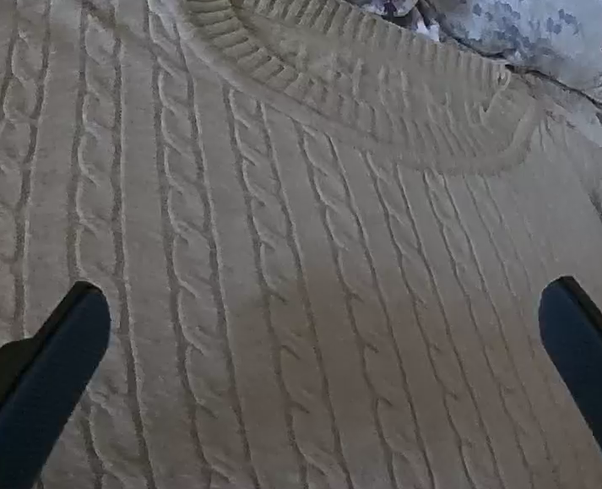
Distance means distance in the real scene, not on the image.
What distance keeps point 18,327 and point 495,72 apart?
290mm

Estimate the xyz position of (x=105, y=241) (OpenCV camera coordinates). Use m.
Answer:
(-0.059, 0.001, 0.149)

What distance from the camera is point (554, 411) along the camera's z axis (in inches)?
7.35

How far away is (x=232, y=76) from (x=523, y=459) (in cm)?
19.2

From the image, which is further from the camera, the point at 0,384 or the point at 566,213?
the point at 566,213

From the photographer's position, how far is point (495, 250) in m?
0.225

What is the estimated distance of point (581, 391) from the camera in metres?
0.089

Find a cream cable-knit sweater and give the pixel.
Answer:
(246, 200)

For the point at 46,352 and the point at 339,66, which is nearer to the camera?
the point at 46,352

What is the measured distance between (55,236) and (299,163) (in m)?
0.098

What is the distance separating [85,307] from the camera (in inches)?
4.04

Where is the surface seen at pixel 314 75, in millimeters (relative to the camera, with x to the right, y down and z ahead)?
(6, -79, 236)

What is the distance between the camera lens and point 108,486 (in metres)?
0.114

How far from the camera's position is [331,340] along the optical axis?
0.542ft

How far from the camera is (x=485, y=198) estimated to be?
24.1 centimetres

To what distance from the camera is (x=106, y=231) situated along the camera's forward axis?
15.0 centimetres

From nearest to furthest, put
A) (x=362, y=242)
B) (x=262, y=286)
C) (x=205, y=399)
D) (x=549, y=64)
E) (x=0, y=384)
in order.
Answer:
(x=0, y=384) < (x=205, y=399) < (x=262, y=286) < (x=362, y=242) < (x=549, y=64)

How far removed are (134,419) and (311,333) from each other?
62 mm
